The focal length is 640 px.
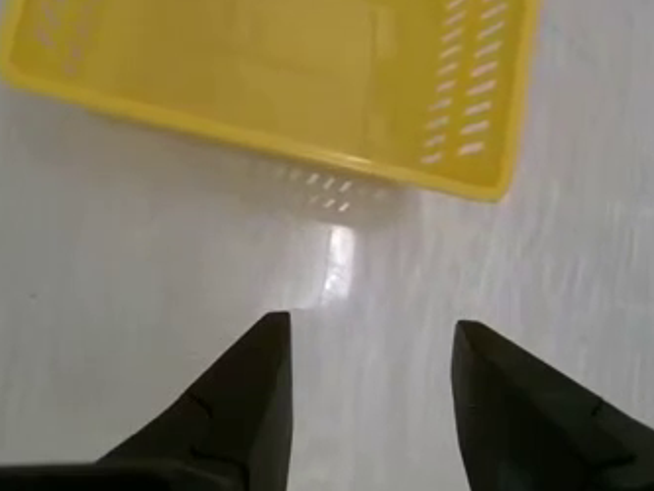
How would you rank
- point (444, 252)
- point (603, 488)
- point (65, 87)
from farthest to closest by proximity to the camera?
point (444, 252) → point (65, 87) → point (603, 488)

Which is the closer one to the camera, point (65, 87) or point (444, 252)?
point (65, 87)

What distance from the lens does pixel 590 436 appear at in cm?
7.0

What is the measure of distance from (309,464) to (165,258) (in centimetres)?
9.2

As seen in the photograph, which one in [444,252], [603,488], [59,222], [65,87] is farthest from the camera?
[444,252]

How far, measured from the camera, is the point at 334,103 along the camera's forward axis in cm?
25.1

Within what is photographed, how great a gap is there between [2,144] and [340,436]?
0.528ft

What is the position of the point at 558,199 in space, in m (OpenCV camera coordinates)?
(0.099, -0.020, 0.275)

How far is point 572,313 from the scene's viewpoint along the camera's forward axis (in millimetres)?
271

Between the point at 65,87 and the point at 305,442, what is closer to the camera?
the point at 65,87

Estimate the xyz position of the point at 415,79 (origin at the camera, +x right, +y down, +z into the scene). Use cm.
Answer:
(3.6, -6.8, 26.0)

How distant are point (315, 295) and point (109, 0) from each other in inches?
5.25

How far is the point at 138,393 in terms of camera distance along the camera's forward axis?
0.223 meters

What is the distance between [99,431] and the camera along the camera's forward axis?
0.219 m

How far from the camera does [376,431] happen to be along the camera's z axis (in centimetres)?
24.4

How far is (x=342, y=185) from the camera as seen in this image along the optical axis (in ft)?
0.821

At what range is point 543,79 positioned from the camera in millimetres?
279

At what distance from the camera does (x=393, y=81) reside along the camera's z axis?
258 mm

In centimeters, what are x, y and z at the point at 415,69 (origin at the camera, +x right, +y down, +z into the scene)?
(3.6, -7.2, 26.1)

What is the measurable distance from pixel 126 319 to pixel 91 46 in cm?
9.9

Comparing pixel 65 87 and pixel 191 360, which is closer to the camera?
pixel 65 87

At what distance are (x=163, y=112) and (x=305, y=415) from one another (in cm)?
12.1

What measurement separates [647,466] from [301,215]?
188 mm
